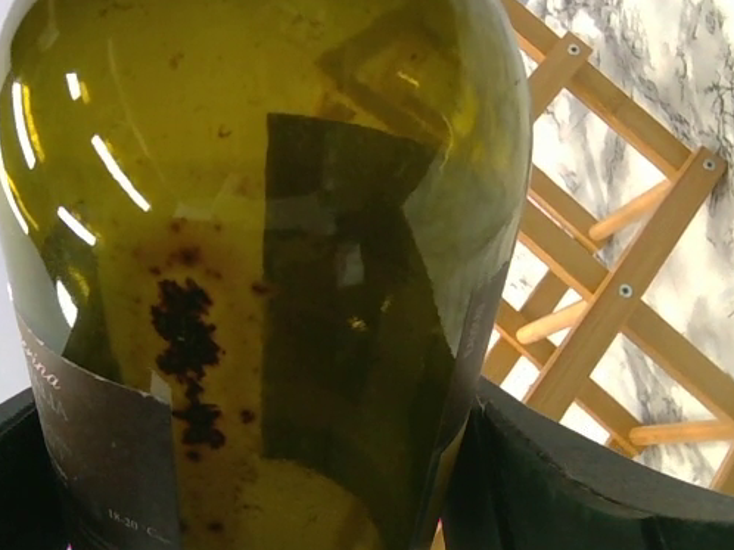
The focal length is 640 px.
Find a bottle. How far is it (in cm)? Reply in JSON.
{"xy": [258, 112], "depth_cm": 6.0}
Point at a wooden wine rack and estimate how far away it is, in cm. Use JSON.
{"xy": [562, 233], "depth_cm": 35.7}
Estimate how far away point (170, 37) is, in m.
0.060
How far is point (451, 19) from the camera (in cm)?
6.6
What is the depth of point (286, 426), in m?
0.071
